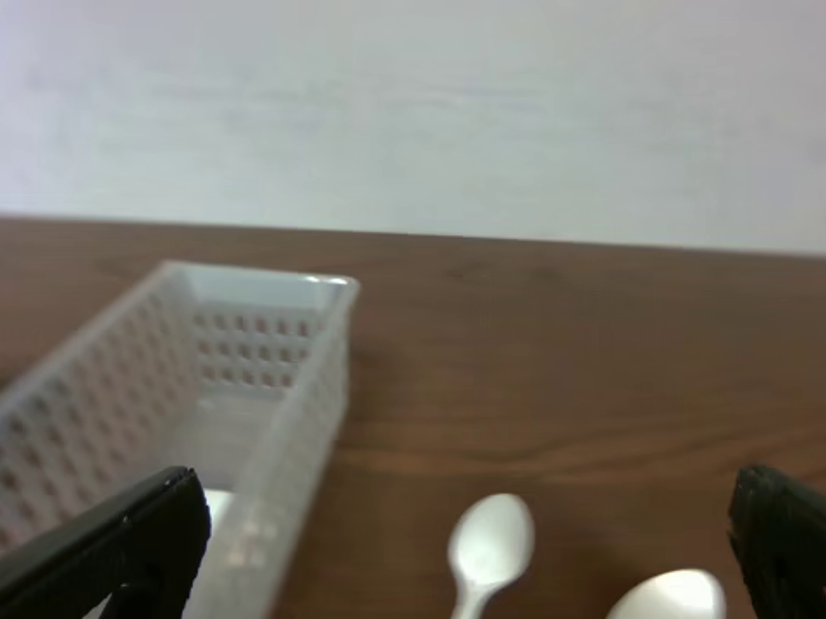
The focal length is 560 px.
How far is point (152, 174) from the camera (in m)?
0.60
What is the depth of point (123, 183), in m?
0.60
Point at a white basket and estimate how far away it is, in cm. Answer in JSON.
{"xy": [197, 380], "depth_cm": 36.3}
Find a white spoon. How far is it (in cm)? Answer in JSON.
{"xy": [491, 535], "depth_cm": 28.8}
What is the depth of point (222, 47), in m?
0.53
